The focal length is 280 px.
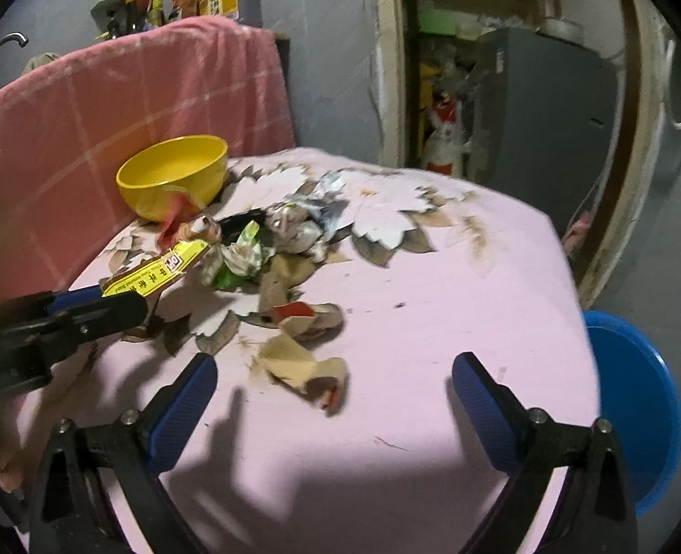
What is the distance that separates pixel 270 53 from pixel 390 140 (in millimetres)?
342

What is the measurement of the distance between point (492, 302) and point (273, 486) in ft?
0.50

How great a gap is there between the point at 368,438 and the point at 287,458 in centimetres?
3.7

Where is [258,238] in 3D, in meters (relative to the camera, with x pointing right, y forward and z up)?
(-0.058, 0.191, 0.027)

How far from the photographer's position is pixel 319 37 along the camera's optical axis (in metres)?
0.46

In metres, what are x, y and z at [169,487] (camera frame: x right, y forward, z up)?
(-0.081, 0.086, -0.101)

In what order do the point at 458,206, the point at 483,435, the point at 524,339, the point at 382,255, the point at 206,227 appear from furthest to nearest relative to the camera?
the point at 458,206 > the point at 382,255 > the point at 206,227 > the point at 524,339 > the point at 483,435

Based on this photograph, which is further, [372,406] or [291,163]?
[291,163]

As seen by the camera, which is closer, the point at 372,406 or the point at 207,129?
the point at 372,406

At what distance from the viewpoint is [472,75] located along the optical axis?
3.365 ft

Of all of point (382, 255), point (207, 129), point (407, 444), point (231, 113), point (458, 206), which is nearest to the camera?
point (407, 444)

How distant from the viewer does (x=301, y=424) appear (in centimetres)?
11.6

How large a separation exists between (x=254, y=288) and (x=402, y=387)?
122 mm

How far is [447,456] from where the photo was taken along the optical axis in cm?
9.7

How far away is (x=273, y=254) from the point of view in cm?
19.5

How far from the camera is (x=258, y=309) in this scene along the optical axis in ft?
0.55

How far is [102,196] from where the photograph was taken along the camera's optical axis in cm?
22.8

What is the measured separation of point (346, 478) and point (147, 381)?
0.12m

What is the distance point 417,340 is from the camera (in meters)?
0.14

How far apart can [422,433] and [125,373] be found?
173 mm

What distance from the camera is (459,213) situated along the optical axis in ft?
0.69

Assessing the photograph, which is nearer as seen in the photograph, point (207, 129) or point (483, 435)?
point (483, 435)

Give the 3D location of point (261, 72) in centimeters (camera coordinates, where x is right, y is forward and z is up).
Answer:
(-14.4, 40.7, 38.3)
